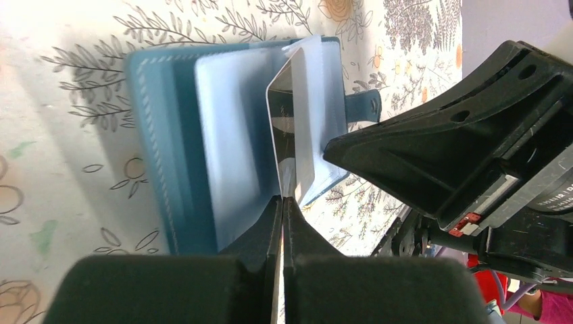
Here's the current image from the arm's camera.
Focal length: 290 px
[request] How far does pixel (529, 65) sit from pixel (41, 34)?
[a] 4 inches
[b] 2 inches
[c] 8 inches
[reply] [c] 8 inches
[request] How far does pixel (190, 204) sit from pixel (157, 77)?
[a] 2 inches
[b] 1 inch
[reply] [a] 2 inches
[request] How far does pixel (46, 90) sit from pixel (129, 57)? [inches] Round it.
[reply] 1 inch
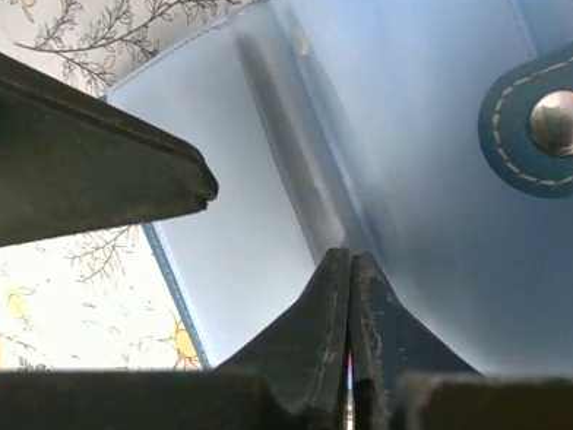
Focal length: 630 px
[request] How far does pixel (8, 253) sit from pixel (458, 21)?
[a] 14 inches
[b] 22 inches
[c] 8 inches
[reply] [c] 8 inches
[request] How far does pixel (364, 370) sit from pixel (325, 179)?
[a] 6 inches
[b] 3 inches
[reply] [b] 3 inches
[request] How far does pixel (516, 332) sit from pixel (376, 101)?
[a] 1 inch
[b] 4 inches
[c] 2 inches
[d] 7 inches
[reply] [c] 2 inches
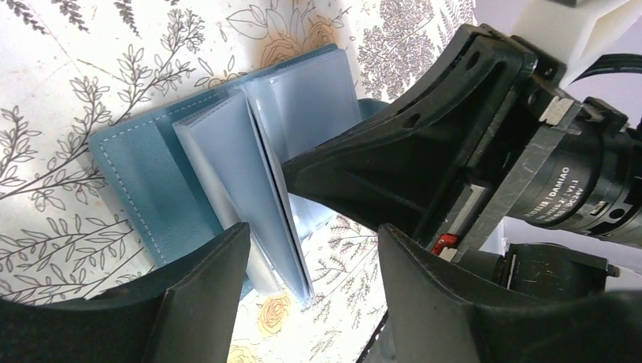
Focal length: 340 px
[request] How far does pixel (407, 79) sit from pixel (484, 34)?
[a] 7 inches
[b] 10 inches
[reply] [a] 7 inches
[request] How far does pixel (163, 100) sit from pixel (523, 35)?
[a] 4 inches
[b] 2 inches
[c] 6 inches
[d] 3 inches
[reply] [c] 6 inches
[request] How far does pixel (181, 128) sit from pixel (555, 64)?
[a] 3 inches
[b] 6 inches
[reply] [b] 6 inches
